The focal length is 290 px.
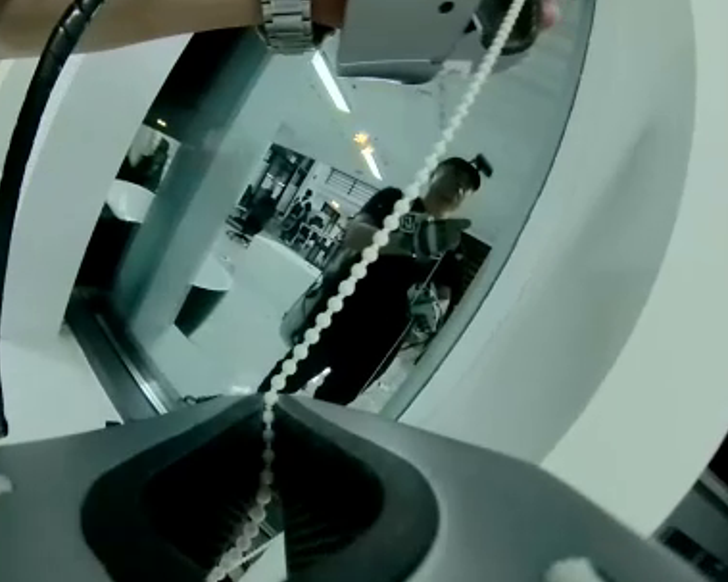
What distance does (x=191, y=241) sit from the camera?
30.70 inches

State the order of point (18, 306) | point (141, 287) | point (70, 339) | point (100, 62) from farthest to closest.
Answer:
point (141, 287) → point (70, 339) → point (18, 306) → point (100, 62)

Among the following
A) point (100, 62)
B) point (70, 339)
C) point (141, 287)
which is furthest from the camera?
point (141, 287)

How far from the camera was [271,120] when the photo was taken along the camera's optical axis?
784 mm

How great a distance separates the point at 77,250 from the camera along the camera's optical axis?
1.502 ft

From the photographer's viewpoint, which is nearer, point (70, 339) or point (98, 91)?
point (98, 91)

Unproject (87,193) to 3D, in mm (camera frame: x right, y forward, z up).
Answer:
(-580, 415, 204)

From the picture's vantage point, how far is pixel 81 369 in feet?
1.619

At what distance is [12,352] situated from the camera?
1.183 ft

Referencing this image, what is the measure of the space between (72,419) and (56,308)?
29.6cm

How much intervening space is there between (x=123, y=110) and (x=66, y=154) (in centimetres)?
15.5

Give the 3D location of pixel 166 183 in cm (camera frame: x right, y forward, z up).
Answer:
(-55.8, 66.8, 31.0)

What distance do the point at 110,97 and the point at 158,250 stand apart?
0.468 m

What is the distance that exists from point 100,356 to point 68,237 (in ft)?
1.084

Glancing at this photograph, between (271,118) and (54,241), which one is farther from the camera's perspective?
(271,118)

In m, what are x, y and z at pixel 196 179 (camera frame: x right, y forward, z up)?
(-0.461, 0.688, 0.316)

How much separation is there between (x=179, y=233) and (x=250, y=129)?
384 millimetres

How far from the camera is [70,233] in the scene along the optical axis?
42.2cm

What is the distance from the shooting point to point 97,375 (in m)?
0.518

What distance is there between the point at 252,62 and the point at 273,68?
0.064 m

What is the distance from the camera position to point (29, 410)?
32.3 centimetres

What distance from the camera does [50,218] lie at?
36.5 centimetres

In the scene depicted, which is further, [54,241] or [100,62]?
[54,241]
